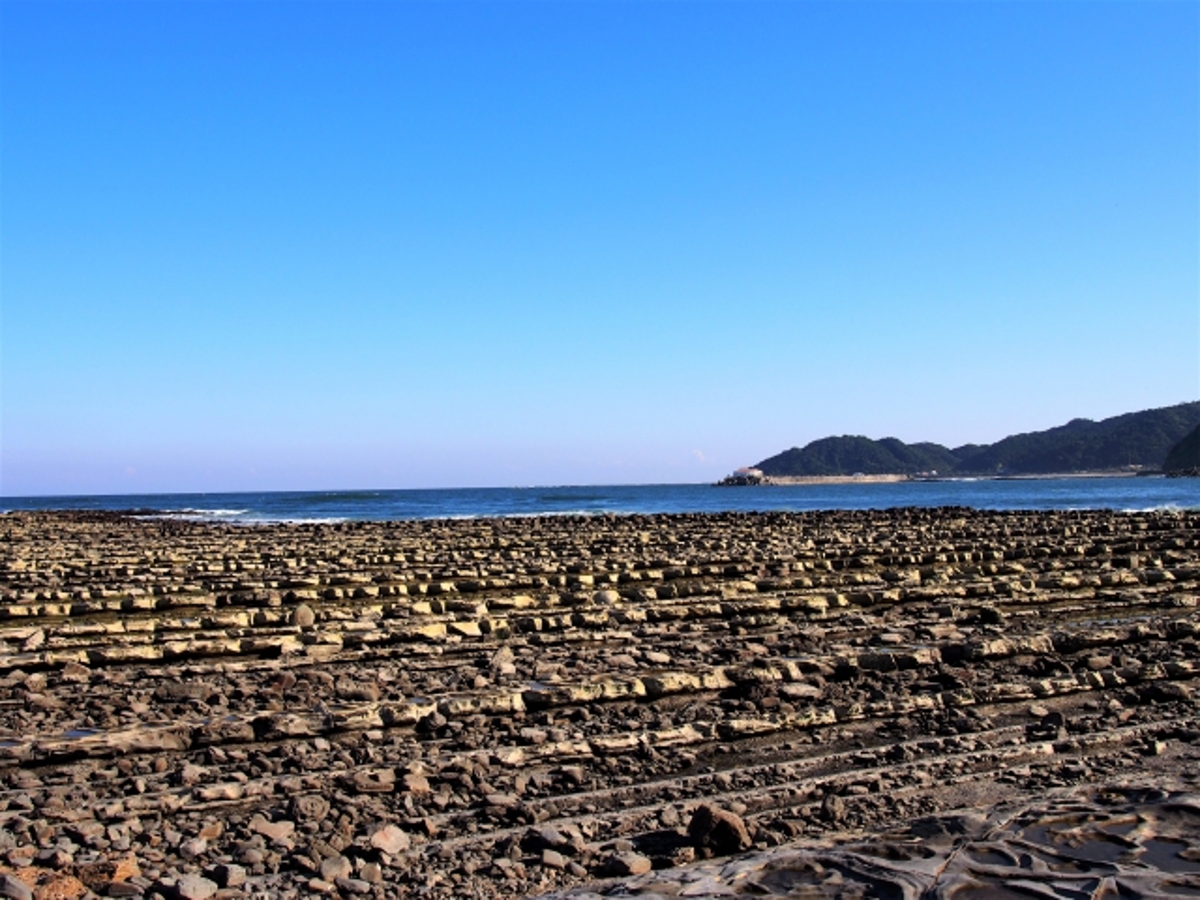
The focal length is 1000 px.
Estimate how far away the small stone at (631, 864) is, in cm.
489.1
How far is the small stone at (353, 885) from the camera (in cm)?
460.4
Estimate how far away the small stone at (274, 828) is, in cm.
531.6
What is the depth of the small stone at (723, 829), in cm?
511.7
